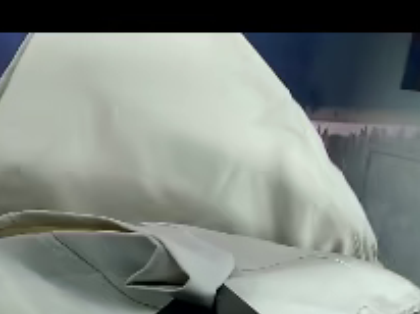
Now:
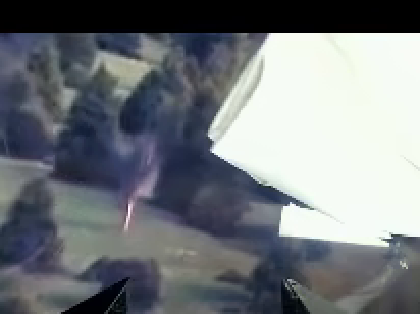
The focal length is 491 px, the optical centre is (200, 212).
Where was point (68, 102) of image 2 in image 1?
out of view
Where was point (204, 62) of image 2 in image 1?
out of view
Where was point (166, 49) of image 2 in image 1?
out of view
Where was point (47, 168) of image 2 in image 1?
out of view
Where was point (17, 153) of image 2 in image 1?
out of view
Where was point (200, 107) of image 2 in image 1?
out of view
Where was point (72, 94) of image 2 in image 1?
out of view
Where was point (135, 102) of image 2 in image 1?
out of view
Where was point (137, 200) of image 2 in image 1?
out of view
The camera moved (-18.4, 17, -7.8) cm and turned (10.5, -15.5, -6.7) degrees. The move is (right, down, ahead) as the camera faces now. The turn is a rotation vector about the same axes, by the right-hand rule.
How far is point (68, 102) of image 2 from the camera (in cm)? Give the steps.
Same point in image 1: out of view, so can't triangulate
Depth by eye ≈ 30.7 cm
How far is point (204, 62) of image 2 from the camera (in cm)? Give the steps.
Same point in image 1: out of view, so can't triangulate
Depth by eye ≈ 33.8 cm
